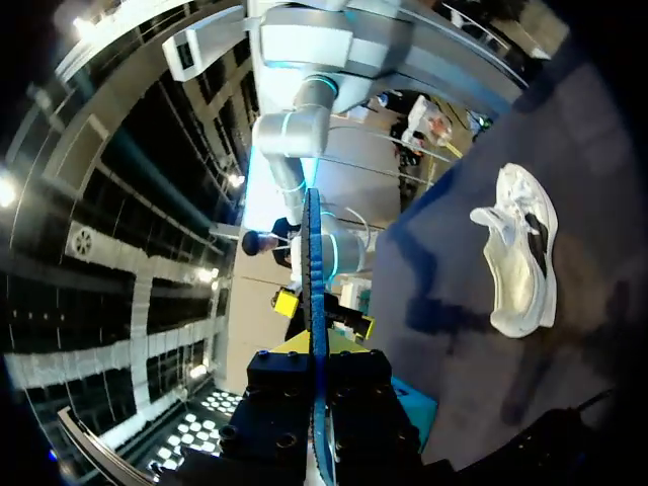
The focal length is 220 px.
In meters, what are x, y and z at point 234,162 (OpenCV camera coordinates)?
(-2.742, -2.686, 5.944)

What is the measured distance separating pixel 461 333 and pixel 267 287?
212.4 cm

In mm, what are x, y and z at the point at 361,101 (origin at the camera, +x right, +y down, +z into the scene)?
(134, -489, 585)

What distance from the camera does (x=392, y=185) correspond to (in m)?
2.584

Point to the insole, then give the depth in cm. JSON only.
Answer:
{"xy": [315, 263], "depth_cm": 10.5}

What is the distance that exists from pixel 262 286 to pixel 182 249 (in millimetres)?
3930

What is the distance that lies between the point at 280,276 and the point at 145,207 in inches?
142.89

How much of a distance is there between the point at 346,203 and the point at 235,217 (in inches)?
202.94

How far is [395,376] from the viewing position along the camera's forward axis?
60.5cm

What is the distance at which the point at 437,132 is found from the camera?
1.674 meters

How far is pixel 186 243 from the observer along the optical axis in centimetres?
490.2

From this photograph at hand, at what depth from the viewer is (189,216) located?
4.838m

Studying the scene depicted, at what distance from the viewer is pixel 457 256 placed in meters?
0.456

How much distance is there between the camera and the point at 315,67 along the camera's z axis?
439mm

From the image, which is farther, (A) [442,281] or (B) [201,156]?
(B) [201,156]

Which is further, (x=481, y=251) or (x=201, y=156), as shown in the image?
(x=201, y=156)

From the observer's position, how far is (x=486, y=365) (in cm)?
27.0

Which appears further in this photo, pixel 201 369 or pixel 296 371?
pixel 201 369
